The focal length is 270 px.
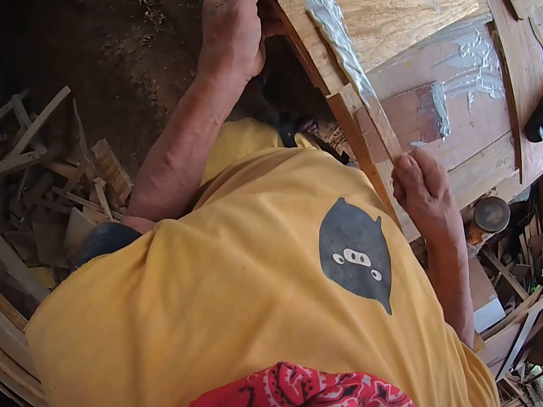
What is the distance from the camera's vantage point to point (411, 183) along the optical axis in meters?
0.28

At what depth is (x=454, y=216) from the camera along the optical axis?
0.869 ft

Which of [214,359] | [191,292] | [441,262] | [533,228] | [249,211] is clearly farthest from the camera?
[533,228]

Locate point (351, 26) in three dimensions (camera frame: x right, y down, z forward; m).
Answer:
(0.082, -0.193, 0.241)

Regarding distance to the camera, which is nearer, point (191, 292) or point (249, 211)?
point (191, 292)

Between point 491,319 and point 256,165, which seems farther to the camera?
point 491,319

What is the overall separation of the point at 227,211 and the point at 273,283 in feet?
0.28

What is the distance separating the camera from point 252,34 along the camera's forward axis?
0.691 ft

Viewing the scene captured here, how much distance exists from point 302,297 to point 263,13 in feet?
0.92

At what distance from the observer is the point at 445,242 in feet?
0.89

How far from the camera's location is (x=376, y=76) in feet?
1.32

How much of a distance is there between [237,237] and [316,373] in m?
0.12

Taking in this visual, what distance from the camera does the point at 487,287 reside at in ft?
5.01

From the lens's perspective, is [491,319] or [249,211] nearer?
[249,211]

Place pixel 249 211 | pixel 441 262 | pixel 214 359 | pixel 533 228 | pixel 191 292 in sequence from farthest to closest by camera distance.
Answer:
pixel 533 228, pixel 441 262, pixel 249 211, pixel 191 292, pixel 214 359

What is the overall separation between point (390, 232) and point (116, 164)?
4.316 ft

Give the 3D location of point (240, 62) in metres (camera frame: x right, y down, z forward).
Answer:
(-0.032, -0.128, 0.226)

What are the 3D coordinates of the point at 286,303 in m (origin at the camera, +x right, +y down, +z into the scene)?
(0.008, 0.062, 0.161)

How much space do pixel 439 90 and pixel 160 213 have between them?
50.8 cm

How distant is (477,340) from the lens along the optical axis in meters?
0.60

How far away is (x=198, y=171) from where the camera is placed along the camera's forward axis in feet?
1.07

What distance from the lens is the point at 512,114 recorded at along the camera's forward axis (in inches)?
16.42

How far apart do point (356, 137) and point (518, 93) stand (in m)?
0.42
